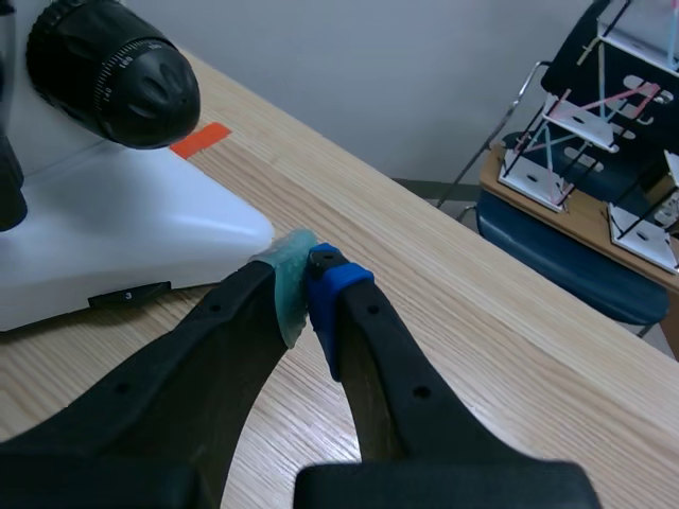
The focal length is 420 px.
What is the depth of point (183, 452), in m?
0.07
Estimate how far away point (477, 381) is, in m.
0.29
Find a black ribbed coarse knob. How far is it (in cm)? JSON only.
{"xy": [80, 58], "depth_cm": 16.0}
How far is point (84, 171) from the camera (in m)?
0.23
